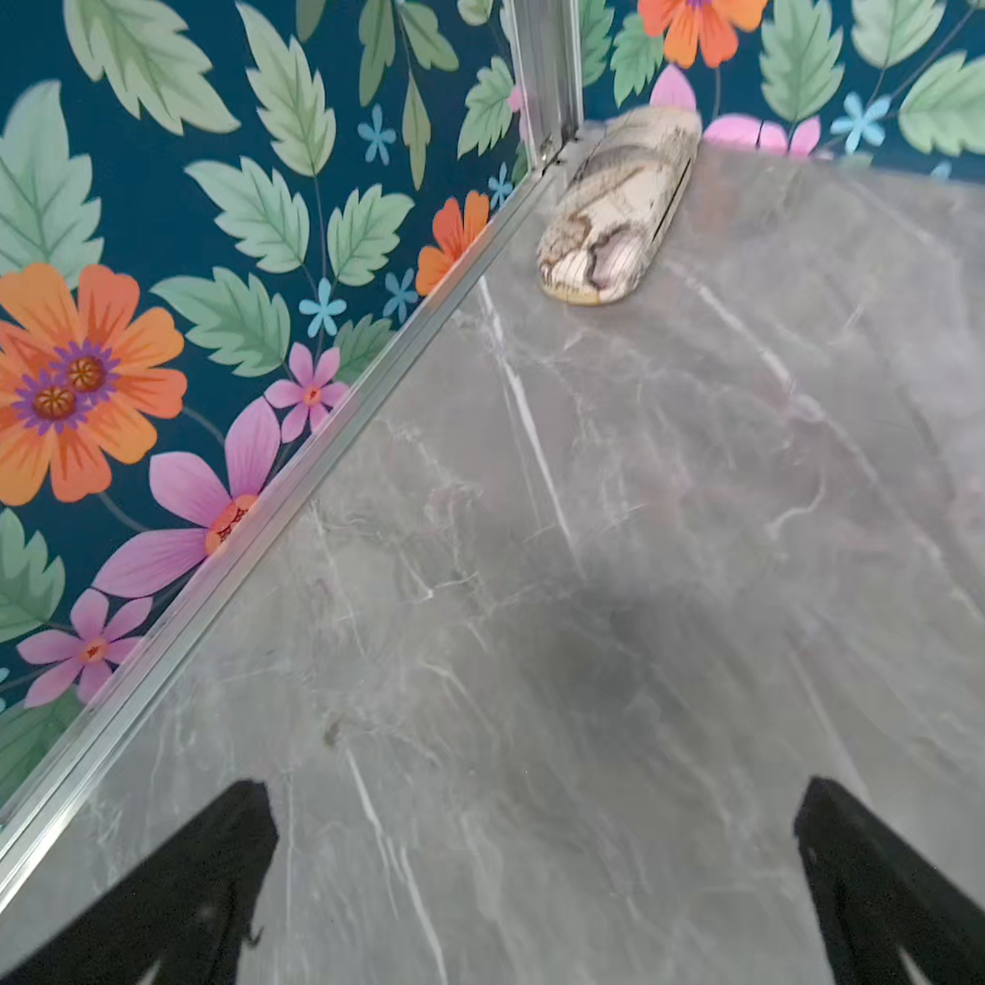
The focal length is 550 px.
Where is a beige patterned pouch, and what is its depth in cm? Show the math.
Pixel: (613, 214)
Endpoints: (569, 179), (670, 225)
Span in pixels = sqrt((670 - 569)^2 + (225 - 179)^2) = 111 px
Real span ≈ 7.0 cm
Depth = focal length * real span / span in pixels = 550 * 7.0 / 111 = 34.7 cm
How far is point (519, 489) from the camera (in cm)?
26.9
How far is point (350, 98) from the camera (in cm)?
30.0
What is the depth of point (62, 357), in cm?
22.7
